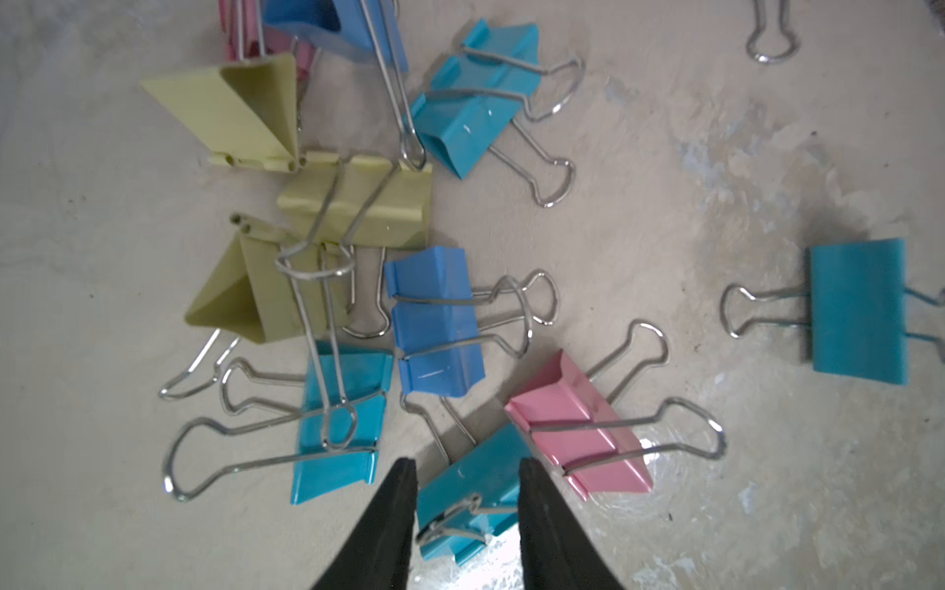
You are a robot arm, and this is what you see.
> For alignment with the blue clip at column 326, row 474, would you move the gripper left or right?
Left
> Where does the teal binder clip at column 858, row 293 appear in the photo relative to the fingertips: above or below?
Above
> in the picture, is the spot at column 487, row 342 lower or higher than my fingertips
Higher
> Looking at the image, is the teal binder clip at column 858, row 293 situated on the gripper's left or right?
Right
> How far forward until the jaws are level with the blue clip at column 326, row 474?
Around 2.1 centimetres
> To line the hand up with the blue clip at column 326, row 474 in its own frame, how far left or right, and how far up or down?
5.4 centimetres left and 2.6 centimetres down
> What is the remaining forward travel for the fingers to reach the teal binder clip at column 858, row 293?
Around 5.5 centimetres
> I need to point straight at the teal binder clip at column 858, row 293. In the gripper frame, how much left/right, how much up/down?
15.3 centimetres right and 2.9 centimetres up
